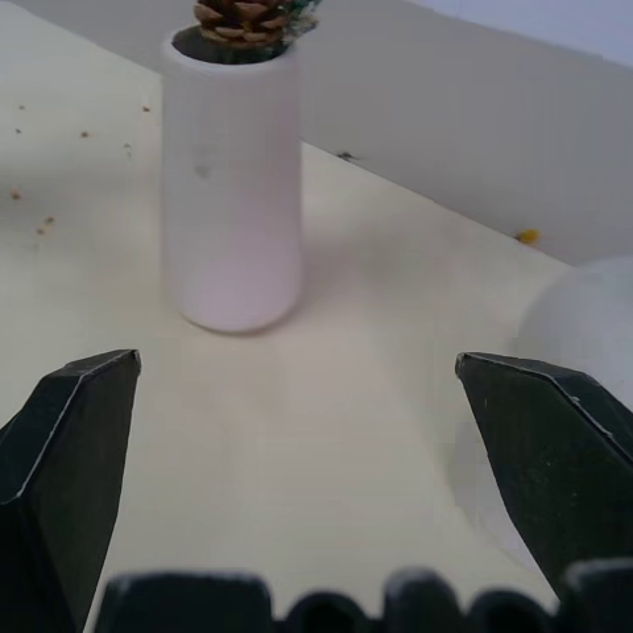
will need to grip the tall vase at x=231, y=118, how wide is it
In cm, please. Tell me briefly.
The tall vase at x=231, y=118 is roughly 6.5 centimeters across.
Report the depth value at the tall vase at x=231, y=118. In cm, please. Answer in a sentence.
The tall vase at x=231, y=118 is at a depth of 20.8 centimeters.
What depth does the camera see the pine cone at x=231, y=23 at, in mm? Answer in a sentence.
The z-distance from the camera to the pine cone at x=231, y=23 is 195 millimeters.
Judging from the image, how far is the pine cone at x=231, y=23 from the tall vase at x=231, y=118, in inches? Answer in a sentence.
The direct distance between the pine cone at x=231, y=23 and the tall vase at x=231, y=118 works out to 1.3 inches.
